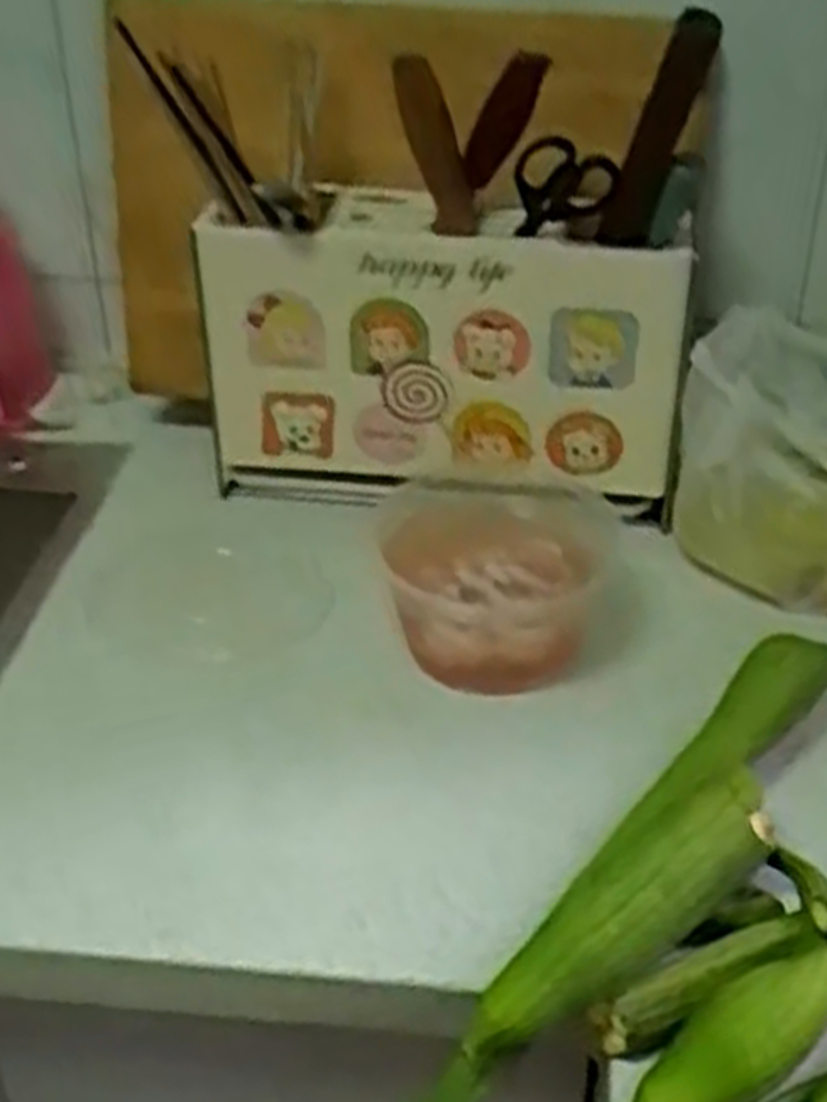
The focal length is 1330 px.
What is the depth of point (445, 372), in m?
0.983
